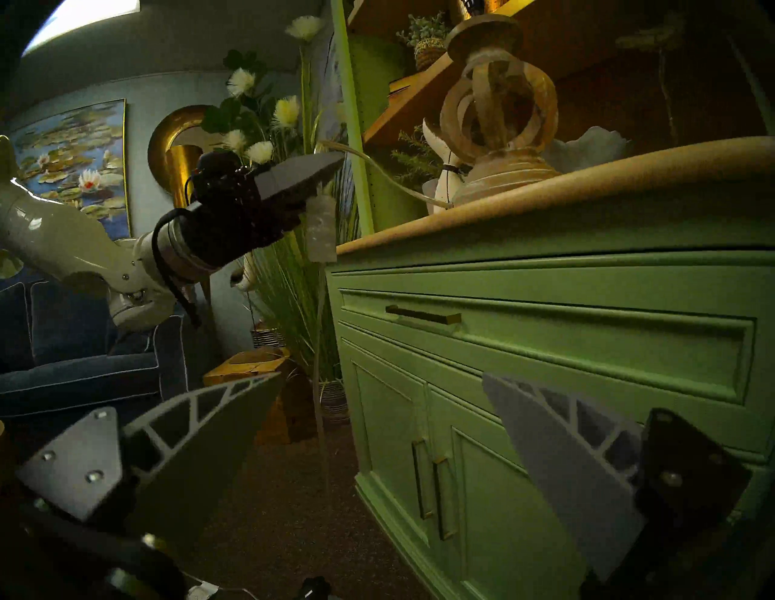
Teleop here, how wide is the inline switch near <321, 228> so I can set the jaws? No need to be exact. Write numbers in words.
Answer:
three centimetres
Tell me how long the inline switch near <321, 228> is, end to end. No need to be exact. Write numbers in words.
Answer:
seven centimetres
